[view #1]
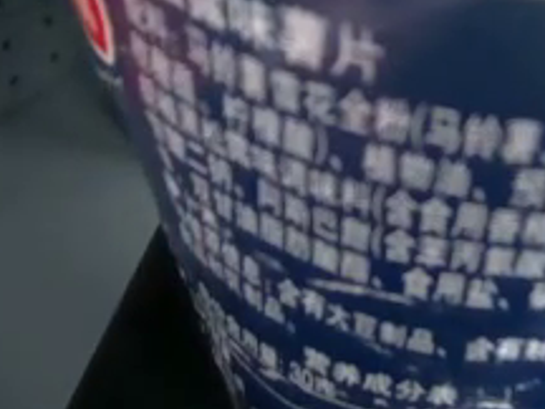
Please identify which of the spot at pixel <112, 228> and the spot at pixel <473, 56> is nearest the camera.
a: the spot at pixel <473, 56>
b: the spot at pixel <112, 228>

a: the spot at pixel <473, 56>

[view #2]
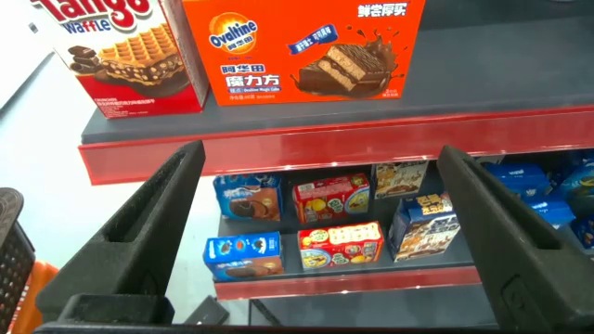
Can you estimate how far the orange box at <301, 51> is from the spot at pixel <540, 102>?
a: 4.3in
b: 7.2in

b: 7.2in

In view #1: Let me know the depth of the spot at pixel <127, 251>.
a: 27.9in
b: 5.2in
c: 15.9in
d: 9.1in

c: 15.9in

